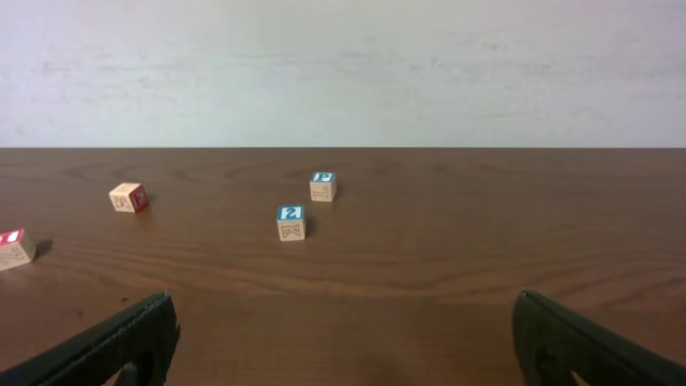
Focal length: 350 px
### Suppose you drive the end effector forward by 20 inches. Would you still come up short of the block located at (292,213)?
No.

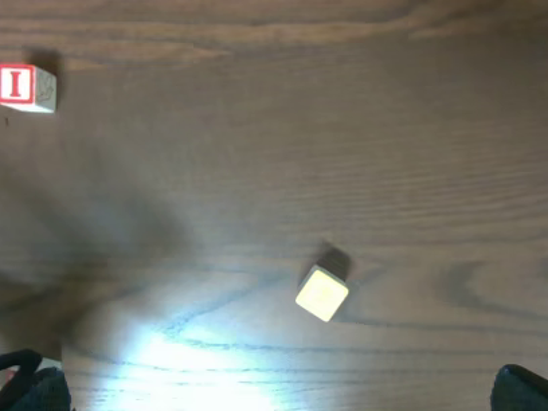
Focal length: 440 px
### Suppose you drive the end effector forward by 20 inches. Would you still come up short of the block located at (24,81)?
No.

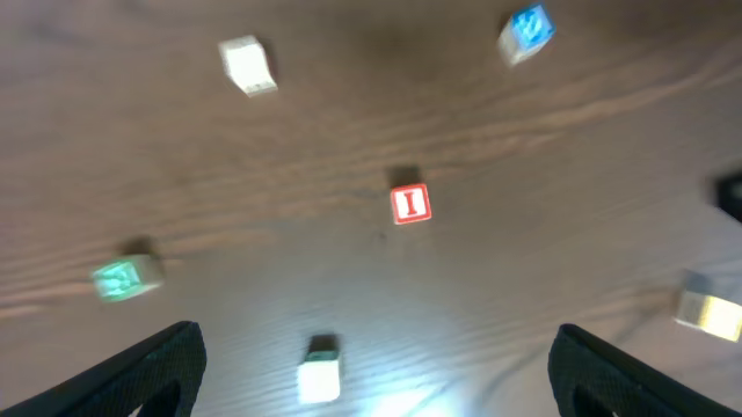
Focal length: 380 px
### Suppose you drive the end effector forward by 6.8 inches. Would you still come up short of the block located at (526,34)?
Yes.

